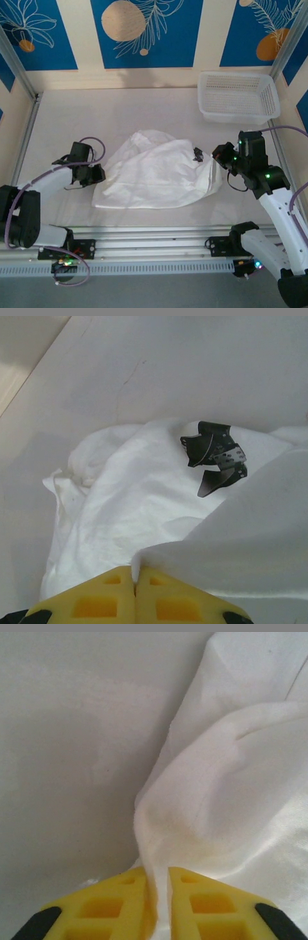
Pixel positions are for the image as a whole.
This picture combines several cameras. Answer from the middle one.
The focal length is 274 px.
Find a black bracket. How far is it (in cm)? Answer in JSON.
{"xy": [214, 455], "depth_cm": 27.2}
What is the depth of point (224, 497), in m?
0.259
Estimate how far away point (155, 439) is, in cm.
28.3
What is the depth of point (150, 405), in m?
0.378
